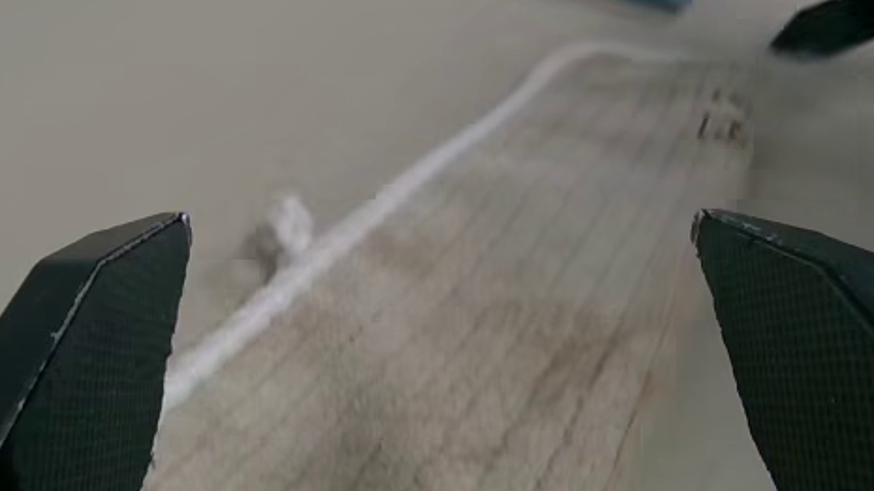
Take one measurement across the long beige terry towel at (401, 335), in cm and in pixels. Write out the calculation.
Physical size ≈ 10.7 cm
Endpoints: (275, 284), (636, 430)
Size in the image = √((636 − 275)² + (430 − 284)²) = 389 px
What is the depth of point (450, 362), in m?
0.198
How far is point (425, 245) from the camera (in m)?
0.244
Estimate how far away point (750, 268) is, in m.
0.088
